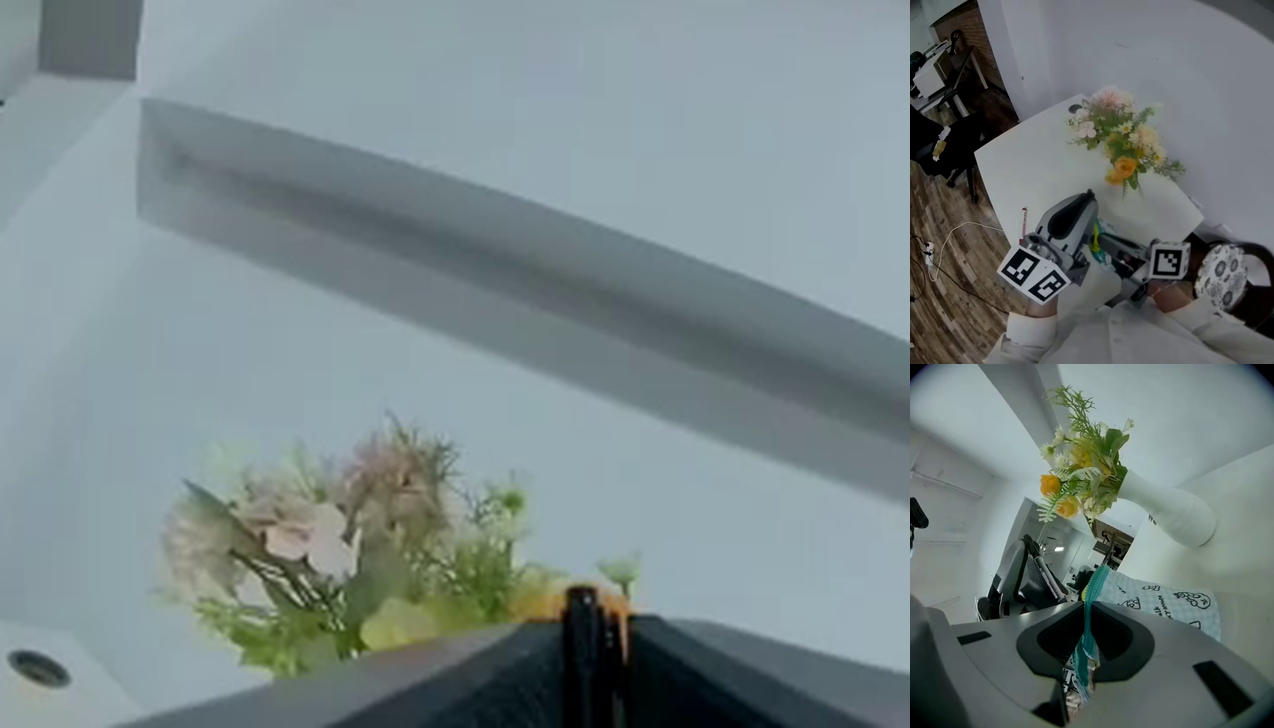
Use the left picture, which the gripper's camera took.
What's the depth of the flowers at x=345, y=558 in this frame? Answer in a sentence.
The picture puts the flowers at x=345, y=558 at a depth of 23.3 centimetres.
Is the surface at x=193, y=408 at less than 50 centimetres from the camera?
no
Now determine: the surface at x=211, y=558 or the surface at x=799, y=120, which is farther from the camera? Answer in a sentence.
Ranking the surface at x=211, y=558 and the surface at x=799, y=120 by depth, the farther comes out as the surface at x=799, y=120.
Does the surface at x=505, y=215 fall at a range of less than 100 centimetres from the camera?
yes
Distance from the flowers at x=345, y=558 to the surface at x=505, y=215? Answer in a sentence.
In the real scene, the surface at x=505, y=215 and the flowers at x=345, y=558 are separated by 53.9 centimetres, point to point.
